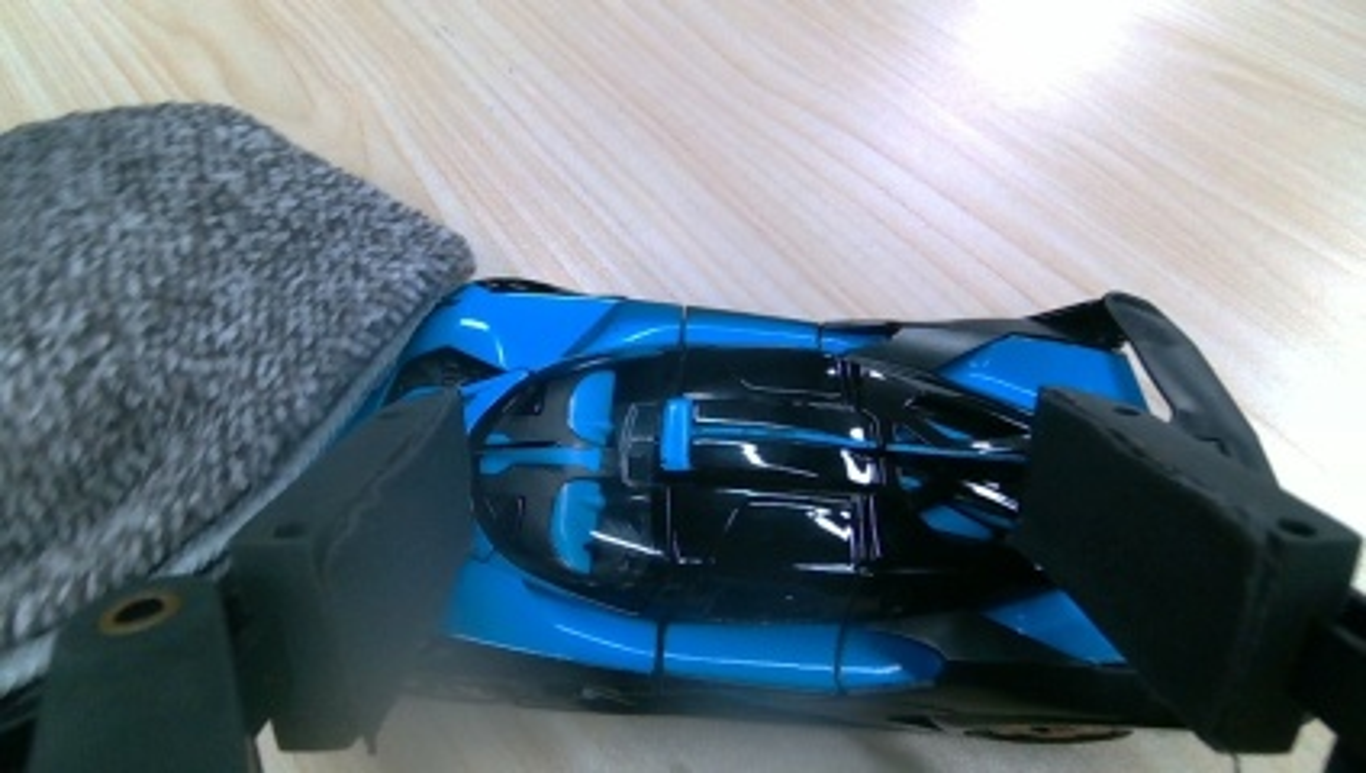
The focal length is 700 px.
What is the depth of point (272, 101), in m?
0.18
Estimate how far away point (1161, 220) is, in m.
0.18
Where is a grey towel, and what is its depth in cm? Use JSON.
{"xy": [223, 281], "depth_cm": 10.5}
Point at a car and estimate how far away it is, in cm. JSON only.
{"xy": [752, 475], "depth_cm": 9.7}
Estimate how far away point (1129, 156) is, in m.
0.19
